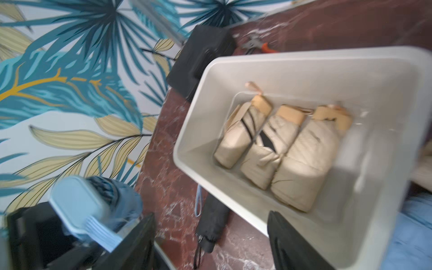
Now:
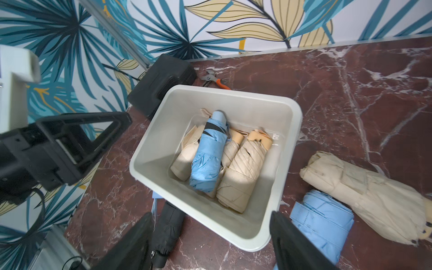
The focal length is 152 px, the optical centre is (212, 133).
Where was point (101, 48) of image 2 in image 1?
[138, 31]
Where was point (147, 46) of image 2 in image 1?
[180, 19]
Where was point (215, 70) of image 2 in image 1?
[259, 33]
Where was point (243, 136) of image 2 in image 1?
[304, 115]
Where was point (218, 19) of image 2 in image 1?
out of view
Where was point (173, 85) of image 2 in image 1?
[211, 59]
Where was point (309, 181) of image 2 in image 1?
[421, 183]
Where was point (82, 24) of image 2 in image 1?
[118, 9]
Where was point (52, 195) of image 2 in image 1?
[117, 171]
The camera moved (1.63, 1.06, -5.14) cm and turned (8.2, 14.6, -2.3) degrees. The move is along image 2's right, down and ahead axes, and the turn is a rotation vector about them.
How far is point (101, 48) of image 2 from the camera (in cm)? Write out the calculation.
Match in image 1: (138, 31)
Lens distortion: small, but non-square pixels can throw off triangulation
Depth ≈ 63.0 cm
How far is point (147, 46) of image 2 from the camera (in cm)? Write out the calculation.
Match in image 1: (180, 19)
Lens distortion: small, but non-square pixels can throw off triangulation
Depth ≈ 68.8 cm
